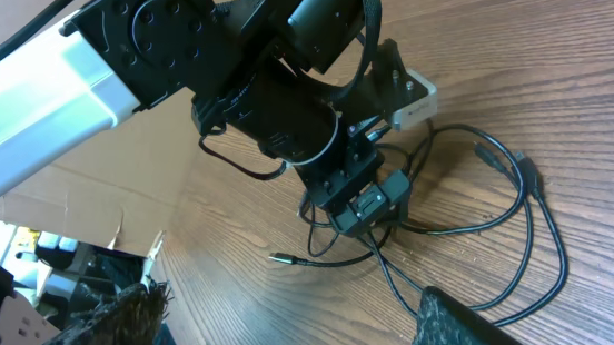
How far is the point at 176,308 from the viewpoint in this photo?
2.414 feet

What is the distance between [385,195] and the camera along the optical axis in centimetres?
28.9

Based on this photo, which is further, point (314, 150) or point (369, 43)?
point (314, 150)

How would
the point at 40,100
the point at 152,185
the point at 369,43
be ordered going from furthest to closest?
the point at 152,185
the point at 369,43
the point at 40,100

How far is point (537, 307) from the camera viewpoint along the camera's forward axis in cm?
27.7

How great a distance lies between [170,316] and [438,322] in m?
0.782

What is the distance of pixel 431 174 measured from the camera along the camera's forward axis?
1.280 ft

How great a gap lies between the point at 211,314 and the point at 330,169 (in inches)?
18.07

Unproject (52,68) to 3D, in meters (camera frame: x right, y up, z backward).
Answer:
(-0.129, 0.053, -0.176)

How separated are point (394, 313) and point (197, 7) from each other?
1.065ft

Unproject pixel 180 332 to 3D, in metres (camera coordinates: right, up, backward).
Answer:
(-0.245, -0.310, -0.688)

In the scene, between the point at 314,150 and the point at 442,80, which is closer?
the point at 314,150

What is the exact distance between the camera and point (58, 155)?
0.652ft

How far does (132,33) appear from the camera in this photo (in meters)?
0.176

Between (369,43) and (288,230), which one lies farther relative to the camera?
(288,230)

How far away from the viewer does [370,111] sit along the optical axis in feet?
0.962

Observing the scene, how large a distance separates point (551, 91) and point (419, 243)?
0.181 metres

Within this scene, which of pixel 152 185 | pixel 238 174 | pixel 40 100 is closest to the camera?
pixel 40 100

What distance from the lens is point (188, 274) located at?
752 mm

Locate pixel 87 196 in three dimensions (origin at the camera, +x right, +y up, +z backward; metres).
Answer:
(-0.531, -0.058, -0.847)

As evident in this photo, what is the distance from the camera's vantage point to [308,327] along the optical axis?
44.6 cm

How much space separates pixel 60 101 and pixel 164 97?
0.052 metres

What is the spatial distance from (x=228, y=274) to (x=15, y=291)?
0.375 m
